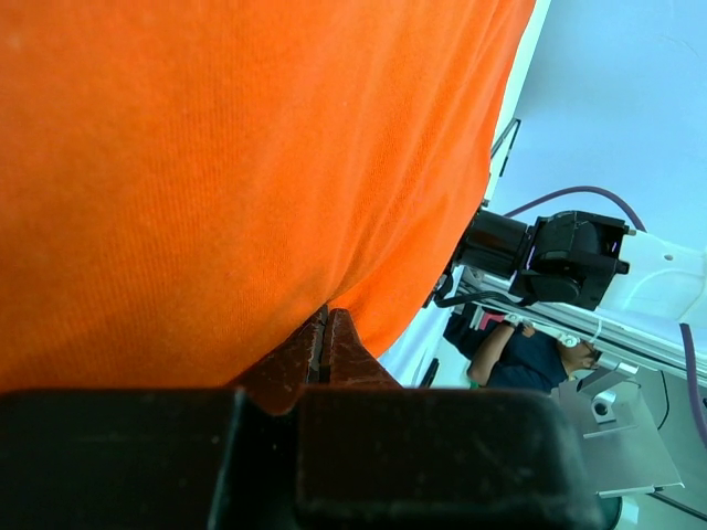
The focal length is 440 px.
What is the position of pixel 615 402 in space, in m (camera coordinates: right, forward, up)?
(0.565, 0.895, -0.278)

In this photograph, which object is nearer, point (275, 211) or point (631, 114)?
point (275, 211)

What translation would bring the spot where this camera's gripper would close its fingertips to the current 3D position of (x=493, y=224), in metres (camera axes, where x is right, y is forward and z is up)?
(0.153, 0.282, 0.061)

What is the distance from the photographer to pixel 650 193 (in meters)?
0.621

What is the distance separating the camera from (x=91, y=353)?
8.0 cm

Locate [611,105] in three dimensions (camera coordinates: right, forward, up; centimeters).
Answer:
(36.1, 58.1, 22.2)

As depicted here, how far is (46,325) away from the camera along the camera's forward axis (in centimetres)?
7.1

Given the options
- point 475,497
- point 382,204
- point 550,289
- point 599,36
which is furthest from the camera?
point 599,36

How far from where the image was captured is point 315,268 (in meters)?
0.131

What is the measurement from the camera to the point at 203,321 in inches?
3.93

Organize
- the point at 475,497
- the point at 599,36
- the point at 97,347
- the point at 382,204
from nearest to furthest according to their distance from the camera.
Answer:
the point at 475,497
the point at 97,347
the point at 382,204
the point at 599,36

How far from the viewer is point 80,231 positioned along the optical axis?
0.069m

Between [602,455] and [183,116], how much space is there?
991 millimetres

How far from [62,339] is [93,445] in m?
0.052

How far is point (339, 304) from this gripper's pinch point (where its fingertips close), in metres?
0.014

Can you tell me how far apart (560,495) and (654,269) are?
41.5cm

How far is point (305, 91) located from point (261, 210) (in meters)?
0.029

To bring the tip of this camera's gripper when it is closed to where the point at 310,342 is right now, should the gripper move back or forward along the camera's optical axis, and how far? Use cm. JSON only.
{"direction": "back", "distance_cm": 4.2}

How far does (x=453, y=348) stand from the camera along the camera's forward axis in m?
1.912

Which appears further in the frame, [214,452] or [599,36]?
[599,36]

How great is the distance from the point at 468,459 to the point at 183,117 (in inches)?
2.75

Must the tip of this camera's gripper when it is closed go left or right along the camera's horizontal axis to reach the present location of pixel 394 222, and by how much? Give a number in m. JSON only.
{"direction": "right", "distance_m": 0.024}

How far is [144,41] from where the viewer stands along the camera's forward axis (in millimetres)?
64

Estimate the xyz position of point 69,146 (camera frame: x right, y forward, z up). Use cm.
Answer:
(-4.0, 6.2, 1.8)

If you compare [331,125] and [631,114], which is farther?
[631,114]

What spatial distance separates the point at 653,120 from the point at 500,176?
0.688ft

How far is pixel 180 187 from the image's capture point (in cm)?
7.9
